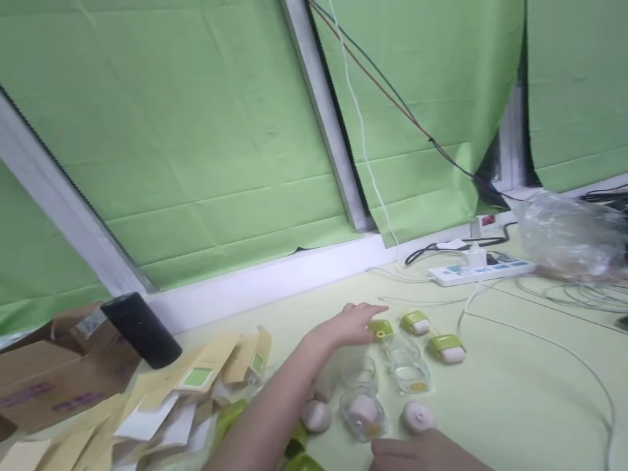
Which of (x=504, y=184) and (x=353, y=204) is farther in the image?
(x=504, y=184)

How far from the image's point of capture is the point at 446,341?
347 mm

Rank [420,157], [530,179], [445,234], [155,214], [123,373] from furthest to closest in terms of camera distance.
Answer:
[530,179]
[445,234]
[420,157]
[155,214]
[123,373]

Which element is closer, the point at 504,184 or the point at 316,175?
the point at 316,175

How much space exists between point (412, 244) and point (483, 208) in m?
0.314

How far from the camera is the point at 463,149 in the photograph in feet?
2.579

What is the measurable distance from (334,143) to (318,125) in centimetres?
9.3

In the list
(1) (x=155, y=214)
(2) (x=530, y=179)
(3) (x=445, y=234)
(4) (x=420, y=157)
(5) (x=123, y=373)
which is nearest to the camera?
(5) (x=123, y=373)

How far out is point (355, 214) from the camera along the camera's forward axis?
0.733 meters

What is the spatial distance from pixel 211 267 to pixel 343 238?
1.475ft

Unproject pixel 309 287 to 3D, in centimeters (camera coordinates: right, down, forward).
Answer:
(-1.6, 22.2, 67.6)

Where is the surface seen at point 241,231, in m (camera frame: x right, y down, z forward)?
(-0.233, -0.019, 0.662)

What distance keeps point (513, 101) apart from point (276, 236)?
1.071m

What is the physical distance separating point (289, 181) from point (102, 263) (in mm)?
611

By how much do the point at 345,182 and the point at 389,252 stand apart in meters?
0.345

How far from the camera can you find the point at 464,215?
0.769 meters

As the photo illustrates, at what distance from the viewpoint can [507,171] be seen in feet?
2.936

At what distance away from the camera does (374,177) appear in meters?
0.645

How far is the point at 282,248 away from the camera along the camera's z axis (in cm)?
67.7

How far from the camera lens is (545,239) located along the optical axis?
0.439 m

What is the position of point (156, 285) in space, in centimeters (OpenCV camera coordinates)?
(-48.7, 20.3, 63.3)

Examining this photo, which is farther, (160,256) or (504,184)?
(504,184)

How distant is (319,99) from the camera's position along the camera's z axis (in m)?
0.589
